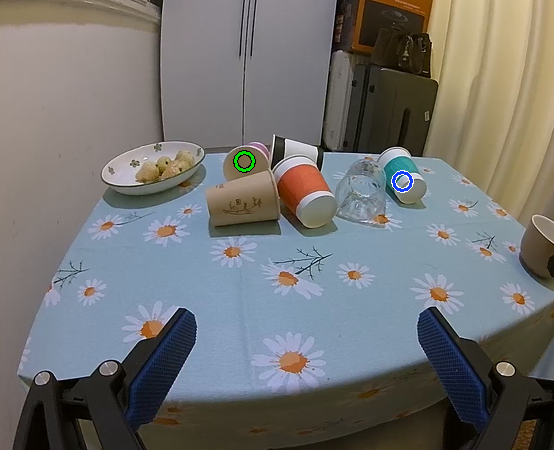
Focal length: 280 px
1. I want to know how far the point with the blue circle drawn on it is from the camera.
about 422 millimetres
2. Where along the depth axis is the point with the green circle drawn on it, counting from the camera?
about 430 millimetres
